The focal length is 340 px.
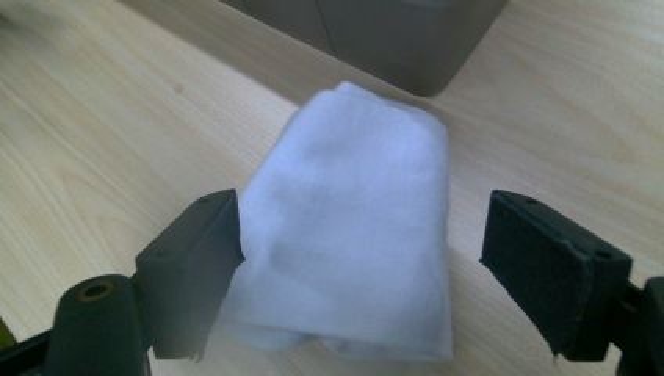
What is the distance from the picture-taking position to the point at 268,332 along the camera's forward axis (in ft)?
0.450

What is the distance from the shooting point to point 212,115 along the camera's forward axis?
18.5 centimetres

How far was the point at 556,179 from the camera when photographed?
0.141 meters

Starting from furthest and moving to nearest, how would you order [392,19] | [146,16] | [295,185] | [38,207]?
[146,16], [38,207], [295,185], [392,19]

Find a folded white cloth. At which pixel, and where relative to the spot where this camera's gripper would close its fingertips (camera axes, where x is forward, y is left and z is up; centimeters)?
(353, 218), offset (1.8, 0.1, -0.5)

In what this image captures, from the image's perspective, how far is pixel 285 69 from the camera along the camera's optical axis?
0.182 m

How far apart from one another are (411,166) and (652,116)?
106 mm

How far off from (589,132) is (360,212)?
0.104m

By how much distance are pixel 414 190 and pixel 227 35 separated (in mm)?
145

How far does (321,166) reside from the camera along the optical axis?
5.82 inches

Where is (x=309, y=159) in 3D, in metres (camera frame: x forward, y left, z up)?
(0.146, 0.009, 0.012)

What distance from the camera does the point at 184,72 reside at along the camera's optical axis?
0.645 feet

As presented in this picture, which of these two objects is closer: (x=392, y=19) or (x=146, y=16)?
(x=392, y=19)

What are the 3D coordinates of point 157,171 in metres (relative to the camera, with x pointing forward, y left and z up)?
(0.182, 0.094, 0.009)

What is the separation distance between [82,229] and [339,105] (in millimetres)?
153

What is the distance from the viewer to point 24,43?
0.232 metres

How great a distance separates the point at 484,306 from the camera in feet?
0.439

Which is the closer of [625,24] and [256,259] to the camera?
[256,259]
